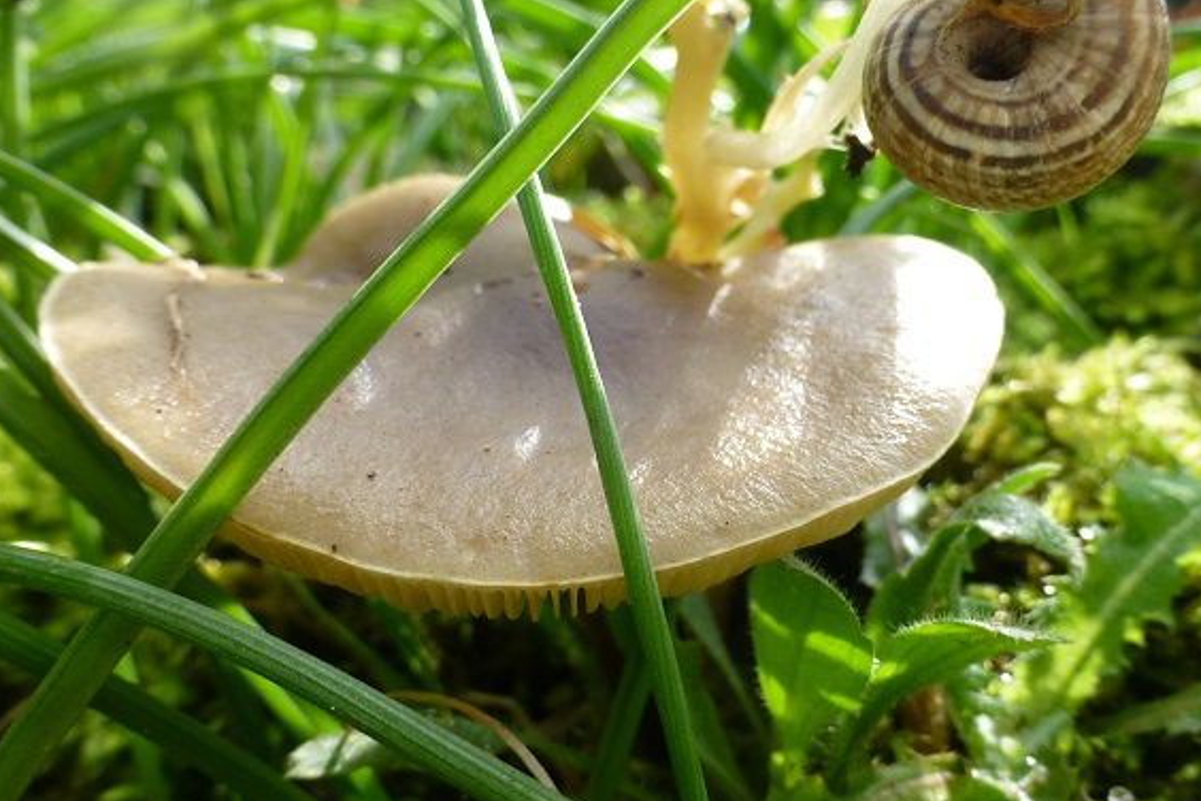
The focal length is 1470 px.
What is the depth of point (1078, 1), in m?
0.071
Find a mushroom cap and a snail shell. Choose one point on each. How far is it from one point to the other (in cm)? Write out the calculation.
Mushroom cap: at (509, 424), depth ≈ 8.0 cm
Snail shell: at (1023, 88), depth ≈ 7.0 cm
Gap in the image plane ≈ 3.1 cm
Depth gap = 8.0 - 7.0 = 1.0 cm
Total distance = √(gap in the image plane² + depth gap²) = √(3.1² + 1.0²) = 3.3 cm
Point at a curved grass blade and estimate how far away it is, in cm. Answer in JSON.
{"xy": [590, 395], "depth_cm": 6.8}
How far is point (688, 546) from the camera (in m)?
0.072
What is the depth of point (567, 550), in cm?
7.2
